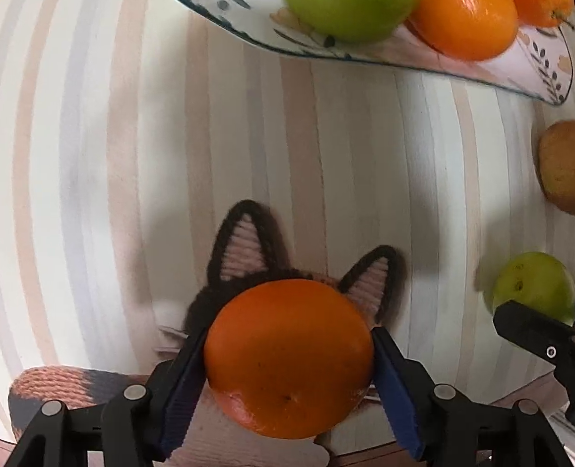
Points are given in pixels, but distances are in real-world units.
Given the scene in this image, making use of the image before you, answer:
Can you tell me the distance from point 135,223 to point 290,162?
0.239 feet

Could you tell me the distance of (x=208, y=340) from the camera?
94mm

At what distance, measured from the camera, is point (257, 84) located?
0.125 metres

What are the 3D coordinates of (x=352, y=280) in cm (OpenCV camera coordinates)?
(3.0, 2.2, 13.8)

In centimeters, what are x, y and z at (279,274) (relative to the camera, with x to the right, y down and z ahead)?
(-0.3, 1.8, 13.3)

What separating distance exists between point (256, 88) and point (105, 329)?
133mm

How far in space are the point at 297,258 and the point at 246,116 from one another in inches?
2.62

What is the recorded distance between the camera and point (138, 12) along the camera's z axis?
0.370 ft

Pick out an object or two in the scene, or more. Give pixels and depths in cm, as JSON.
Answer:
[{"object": "fox-shaped mat", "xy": [235, 262], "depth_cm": 13.0}, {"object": "orange", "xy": [287, 355], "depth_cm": 8.4}]

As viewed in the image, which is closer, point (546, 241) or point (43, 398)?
point (43, 398)

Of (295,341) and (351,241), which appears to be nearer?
(295,341)

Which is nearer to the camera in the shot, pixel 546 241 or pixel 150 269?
pixel 150 269

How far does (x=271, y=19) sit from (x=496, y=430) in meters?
0.170

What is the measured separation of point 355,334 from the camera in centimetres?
9.3

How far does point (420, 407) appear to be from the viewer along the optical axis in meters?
0.063

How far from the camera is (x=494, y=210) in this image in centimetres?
14.8

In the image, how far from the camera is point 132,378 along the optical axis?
126 millimetres

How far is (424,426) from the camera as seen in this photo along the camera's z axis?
57 millimetres
